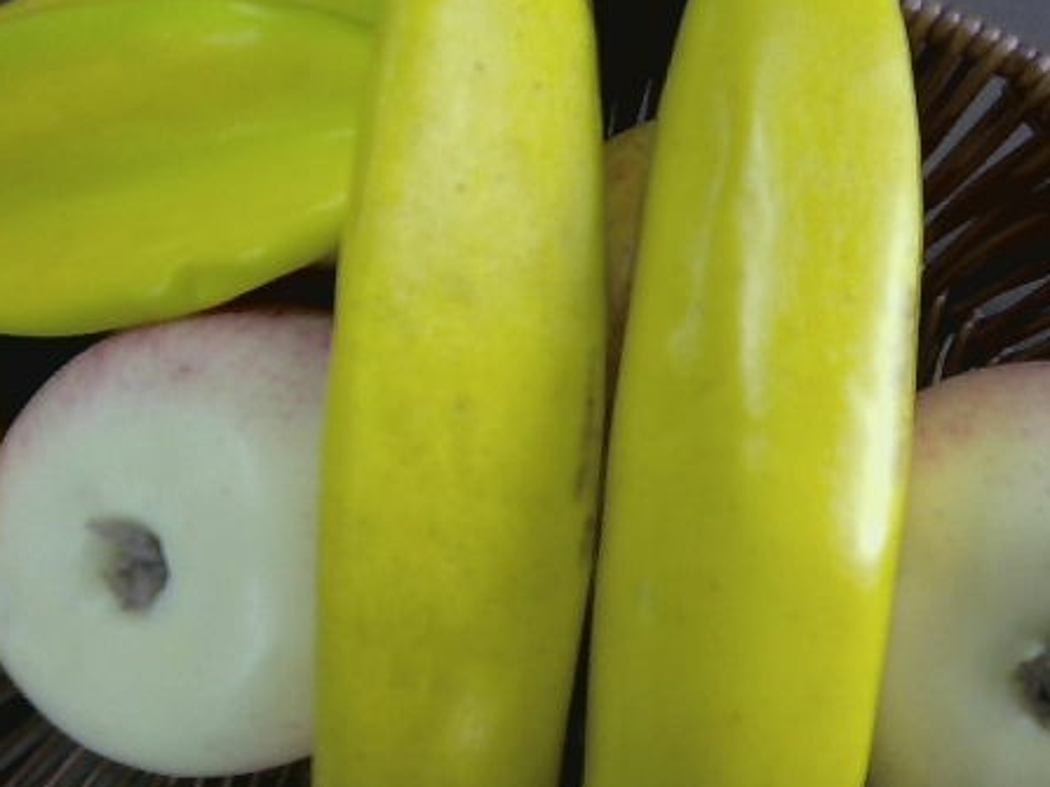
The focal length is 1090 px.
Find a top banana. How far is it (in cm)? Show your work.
Position in the image: (766, 388)
Endpoints: (617, 405), (905, 432)
Apparent size = sqrt((905 - 617)^2 + (432 - 405)^2) = 289 px
Physical size ≈ 3.7 cm
Distance = focal length * physical size / apparent size = 1090 * 3.7 / 289 = 14.0 cm
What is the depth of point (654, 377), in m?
0.14
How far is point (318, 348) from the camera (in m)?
0.17
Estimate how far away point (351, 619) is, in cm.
13.9
